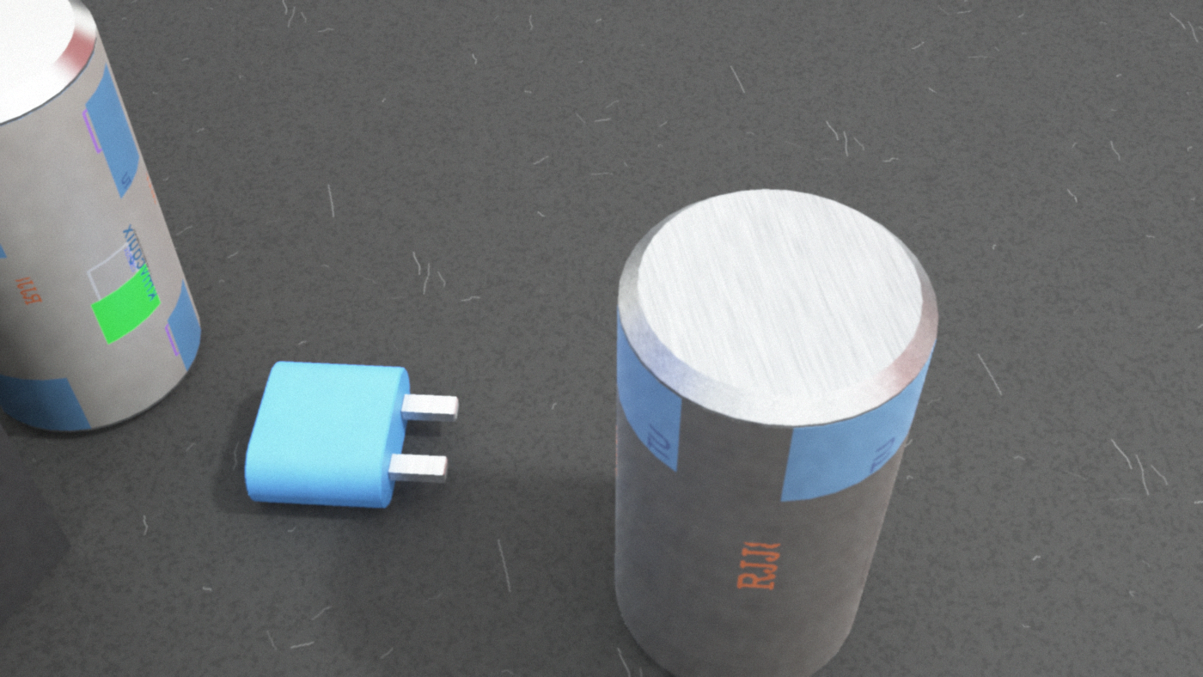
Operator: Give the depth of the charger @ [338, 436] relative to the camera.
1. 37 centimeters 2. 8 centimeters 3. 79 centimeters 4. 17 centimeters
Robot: 1
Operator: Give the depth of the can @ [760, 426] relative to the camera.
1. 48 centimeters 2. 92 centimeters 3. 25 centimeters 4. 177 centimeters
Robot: 3
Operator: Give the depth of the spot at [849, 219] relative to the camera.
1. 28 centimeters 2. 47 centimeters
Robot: 1
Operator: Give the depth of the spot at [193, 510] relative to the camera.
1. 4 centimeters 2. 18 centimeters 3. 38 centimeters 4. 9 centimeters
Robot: 3
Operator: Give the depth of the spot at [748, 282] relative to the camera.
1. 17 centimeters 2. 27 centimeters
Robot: 2
